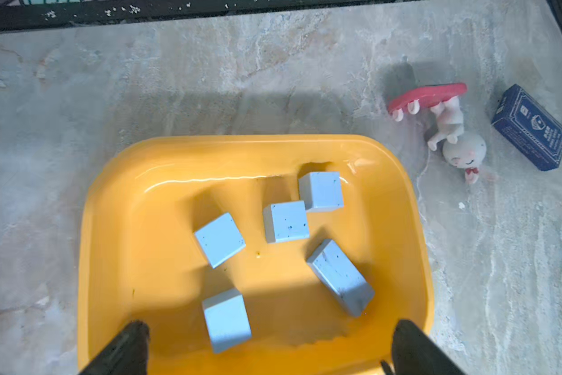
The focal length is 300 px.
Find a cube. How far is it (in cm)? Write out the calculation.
Location: (330, 263)
Edge pixels: (317, 248), (365, 307)
Size in pixels = √((365 − 317)² + (307 − 248)²) = 76 px
True size ≈ 6.5 cm
Depth = focal length × true size ÷ size in pixels = 300 × 6.5 ÷ 76 = 25.7 cm
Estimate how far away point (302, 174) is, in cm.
29.4
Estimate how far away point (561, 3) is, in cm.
51.4
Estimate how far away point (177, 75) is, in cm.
29.3
